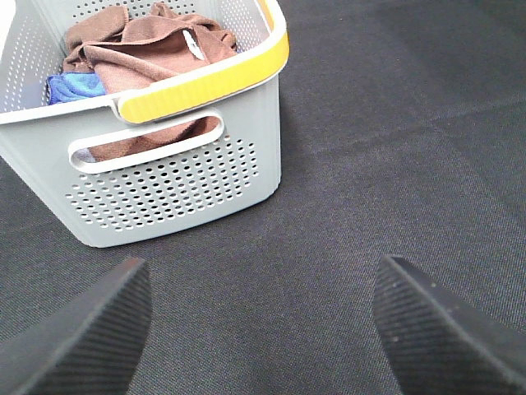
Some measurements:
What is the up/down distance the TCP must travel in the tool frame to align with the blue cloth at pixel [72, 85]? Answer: 4 mm up
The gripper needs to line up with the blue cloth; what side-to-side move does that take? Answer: 217 mm to the left
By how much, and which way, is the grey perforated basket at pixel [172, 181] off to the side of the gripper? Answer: 77 mm to the left
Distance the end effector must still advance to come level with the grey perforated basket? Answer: 242 mm
